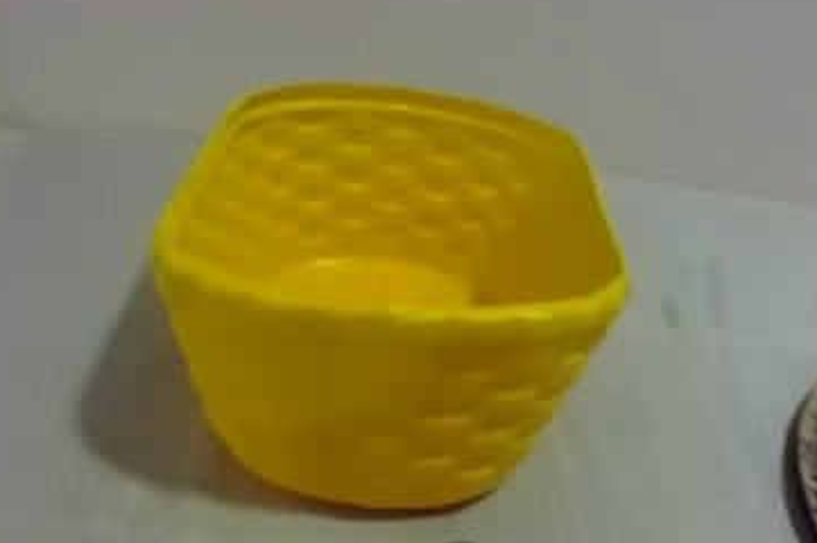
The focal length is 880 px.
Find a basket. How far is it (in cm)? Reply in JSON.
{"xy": [388, 265], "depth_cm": 53.6}
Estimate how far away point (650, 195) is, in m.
0.67
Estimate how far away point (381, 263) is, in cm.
53.8
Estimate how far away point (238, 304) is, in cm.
30.7
